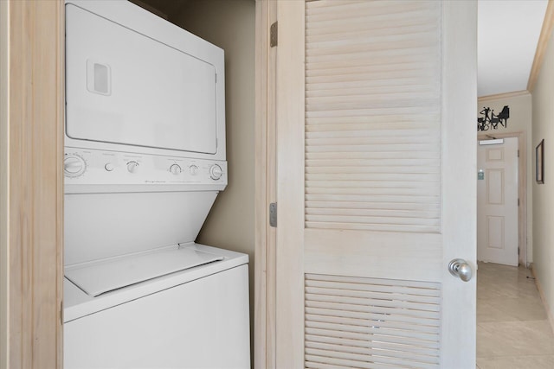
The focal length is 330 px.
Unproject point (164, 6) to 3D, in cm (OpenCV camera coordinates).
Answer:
(-66, -105, 192)

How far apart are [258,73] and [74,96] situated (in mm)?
726

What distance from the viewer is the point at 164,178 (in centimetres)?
132

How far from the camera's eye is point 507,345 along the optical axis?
2.64 meters

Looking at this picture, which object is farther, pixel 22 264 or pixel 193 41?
pixel 193 41

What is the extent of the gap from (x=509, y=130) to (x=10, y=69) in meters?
6.31

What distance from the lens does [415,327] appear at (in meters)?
1.17

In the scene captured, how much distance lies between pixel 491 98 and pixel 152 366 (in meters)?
6.13

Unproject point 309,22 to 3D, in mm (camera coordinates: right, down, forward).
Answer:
(127, -636, 1276)

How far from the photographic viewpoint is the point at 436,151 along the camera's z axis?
115 centimetres

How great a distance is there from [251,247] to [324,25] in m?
1.05

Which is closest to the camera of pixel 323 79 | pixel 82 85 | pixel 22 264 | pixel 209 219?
pixel 22 264

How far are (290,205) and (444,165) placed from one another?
0.58 m

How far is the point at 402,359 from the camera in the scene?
1181mm

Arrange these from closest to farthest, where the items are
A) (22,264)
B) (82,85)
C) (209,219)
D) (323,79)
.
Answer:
(22,264)
(82,85)
(323,79)
(209,219)

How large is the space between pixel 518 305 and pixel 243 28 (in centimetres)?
395

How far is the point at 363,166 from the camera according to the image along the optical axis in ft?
4.00

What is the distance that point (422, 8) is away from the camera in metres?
1.17

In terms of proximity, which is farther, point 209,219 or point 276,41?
point 209,219

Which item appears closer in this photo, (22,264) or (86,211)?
(22,264)

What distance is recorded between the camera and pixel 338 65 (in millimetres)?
1247

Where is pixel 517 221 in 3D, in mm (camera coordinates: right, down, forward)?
(3874, 600, 5266)

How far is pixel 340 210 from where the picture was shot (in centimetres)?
125
